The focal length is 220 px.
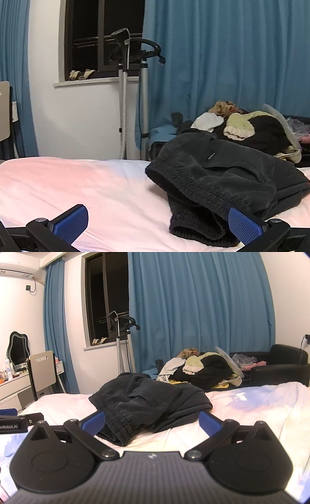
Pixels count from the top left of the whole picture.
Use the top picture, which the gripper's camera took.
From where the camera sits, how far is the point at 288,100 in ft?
4.889

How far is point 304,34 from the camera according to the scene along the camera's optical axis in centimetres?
133.5

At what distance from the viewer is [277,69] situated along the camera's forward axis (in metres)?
1.427

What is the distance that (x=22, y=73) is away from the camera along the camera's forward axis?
5.017ft

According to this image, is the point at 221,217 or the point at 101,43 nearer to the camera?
the point at 221,217

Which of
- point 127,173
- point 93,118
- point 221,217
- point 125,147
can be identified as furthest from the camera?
point 93,118

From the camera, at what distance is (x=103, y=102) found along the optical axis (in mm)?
1634

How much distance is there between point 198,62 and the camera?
1.453 meters

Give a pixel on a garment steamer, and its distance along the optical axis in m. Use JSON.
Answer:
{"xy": [128, 56], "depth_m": 1.204}

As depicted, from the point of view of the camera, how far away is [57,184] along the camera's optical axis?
19.24 inches

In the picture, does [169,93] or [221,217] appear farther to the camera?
[169,93]

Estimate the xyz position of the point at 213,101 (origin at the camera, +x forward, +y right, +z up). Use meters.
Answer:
(1.541, 0.425, 0.182)

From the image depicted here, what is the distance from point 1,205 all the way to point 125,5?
1.626 metres

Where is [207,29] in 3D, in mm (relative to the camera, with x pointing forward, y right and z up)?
(1415, 366, 697)

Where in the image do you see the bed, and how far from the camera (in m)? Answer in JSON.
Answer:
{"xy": [50, 193], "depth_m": 0.453}

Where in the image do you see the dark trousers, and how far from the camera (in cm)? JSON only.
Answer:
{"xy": [218, 181], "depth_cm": 39.1}

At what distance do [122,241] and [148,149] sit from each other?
98.8cm

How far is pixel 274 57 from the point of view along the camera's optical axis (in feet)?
4.639

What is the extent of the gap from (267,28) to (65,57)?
1.599 metres

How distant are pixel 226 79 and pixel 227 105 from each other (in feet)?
0.748
